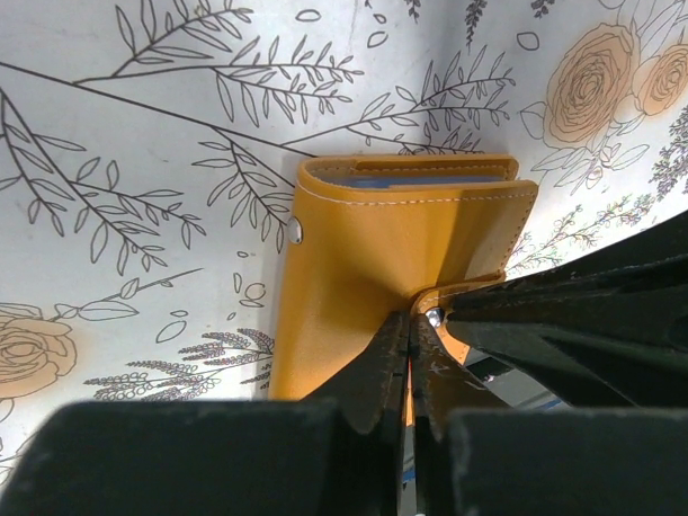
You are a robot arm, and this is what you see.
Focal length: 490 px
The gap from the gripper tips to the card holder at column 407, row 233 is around 3.4 centimeters.
